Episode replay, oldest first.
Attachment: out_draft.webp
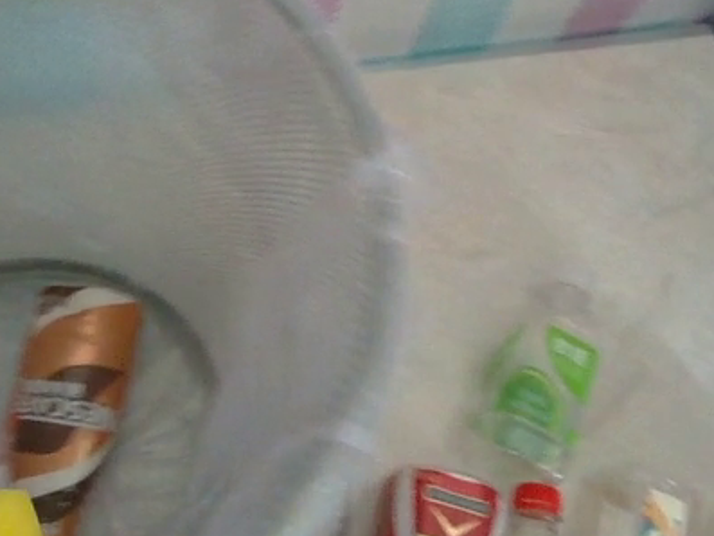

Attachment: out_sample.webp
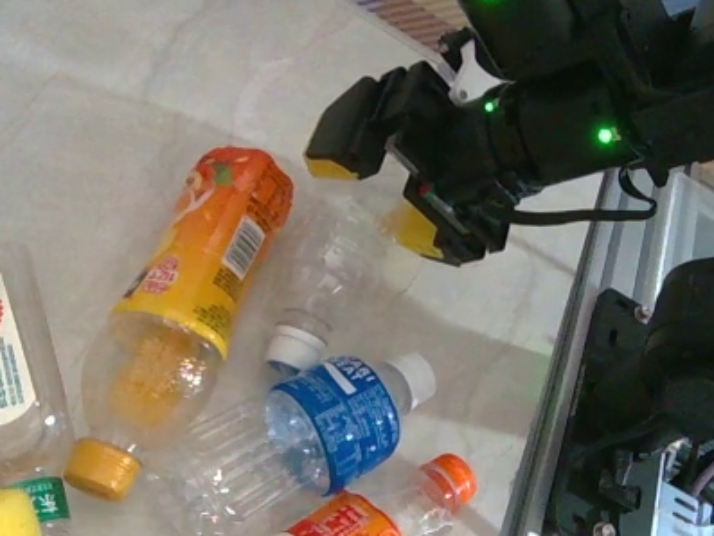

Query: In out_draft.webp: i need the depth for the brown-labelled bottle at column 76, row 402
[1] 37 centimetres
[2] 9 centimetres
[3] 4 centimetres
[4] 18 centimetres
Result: 1
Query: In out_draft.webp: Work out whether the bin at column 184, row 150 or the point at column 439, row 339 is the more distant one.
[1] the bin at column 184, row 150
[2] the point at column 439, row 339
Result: 2
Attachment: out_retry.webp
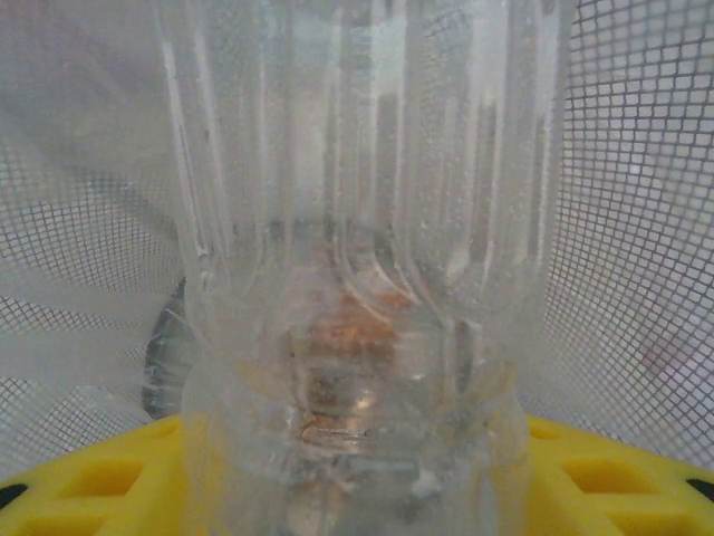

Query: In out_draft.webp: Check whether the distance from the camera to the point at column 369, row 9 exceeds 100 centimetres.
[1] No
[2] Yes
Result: 1
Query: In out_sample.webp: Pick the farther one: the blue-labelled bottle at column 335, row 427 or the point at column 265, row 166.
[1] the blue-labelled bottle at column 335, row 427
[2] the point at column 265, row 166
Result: 2
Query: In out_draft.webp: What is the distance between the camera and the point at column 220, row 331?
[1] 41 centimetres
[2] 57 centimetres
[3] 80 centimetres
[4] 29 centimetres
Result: 1
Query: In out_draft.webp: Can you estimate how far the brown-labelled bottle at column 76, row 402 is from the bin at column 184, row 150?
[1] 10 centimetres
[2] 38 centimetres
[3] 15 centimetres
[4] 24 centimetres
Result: 3
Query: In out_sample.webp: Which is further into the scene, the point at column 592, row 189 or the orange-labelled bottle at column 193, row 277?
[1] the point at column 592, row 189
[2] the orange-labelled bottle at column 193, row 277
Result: 1
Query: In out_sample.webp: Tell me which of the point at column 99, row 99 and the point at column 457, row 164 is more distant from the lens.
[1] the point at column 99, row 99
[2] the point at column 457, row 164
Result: 1
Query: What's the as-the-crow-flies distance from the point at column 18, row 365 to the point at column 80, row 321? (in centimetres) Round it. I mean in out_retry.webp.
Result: 3 centimetres.
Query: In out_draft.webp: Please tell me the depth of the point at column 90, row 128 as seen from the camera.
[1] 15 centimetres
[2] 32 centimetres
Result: 2
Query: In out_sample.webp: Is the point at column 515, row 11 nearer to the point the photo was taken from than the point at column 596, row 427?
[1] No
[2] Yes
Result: 2
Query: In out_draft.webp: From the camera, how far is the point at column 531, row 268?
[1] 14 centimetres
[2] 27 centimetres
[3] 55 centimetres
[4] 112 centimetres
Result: 3
